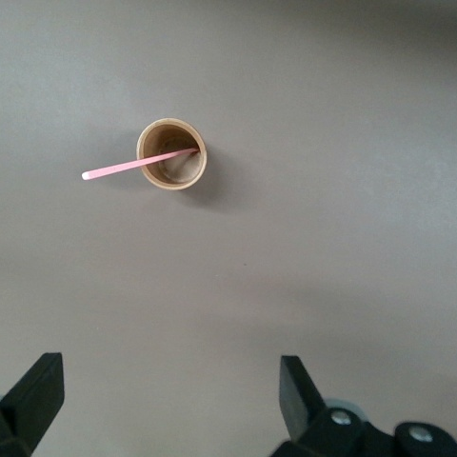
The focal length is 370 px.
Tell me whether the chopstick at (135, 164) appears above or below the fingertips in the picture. Above
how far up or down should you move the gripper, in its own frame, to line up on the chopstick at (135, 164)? 0.103 m up
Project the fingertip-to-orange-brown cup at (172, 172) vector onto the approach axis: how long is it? Approximately 0.399 m
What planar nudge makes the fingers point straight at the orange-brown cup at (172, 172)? 0.025 m left; 0.099 m up
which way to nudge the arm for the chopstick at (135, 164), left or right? Left
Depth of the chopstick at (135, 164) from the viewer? Approximately 0.409 m
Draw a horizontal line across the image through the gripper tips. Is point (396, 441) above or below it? Below
